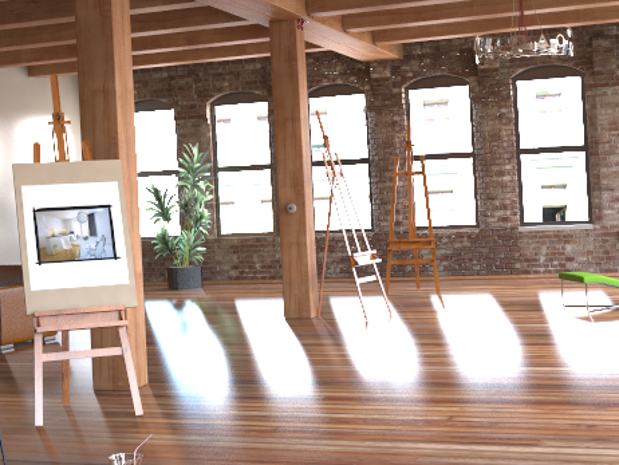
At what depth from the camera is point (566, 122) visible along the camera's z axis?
647 inches

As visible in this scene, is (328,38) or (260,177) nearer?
(328,38)

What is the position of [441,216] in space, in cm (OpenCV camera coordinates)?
(182, -23, 1693)

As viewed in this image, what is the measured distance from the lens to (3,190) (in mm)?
15632

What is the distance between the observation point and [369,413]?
7017mm

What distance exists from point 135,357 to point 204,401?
0.82 m

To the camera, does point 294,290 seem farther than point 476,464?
Yes

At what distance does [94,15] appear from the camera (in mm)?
8034

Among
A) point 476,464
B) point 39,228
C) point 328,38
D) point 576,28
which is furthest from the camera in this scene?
point 576,28

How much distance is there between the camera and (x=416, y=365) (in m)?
8.85

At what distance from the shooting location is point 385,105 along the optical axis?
16.9 metres

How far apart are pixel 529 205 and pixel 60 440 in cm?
1110

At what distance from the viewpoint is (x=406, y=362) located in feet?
29.5

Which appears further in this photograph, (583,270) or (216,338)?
(583,270)

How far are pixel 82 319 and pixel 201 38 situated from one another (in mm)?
7470

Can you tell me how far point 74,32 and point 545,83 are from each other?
680 cm

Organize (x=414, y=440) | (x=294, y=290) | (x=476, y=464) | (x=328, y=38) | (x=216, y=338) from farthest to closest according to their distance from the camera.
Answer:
(x=328, y=38)
(x=294, y=290)
(x=216, y=338)
(x=414, y=440)
(x=476, y=464)

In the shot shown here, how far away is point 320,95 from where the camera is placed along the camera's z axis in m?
17.3

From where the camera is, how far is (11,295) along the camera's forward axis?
35.1 feet

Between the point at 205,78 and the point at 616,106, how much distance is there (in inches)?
228

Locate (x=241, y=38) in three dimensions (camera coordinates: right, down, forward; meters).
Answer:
(-0.79, -2.29, 13.91)

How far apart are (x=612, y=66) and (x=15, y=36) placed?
7770 millimetres

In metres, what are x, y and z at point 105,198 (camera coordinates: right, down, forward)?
(-1.28, -0.21, 7.38)
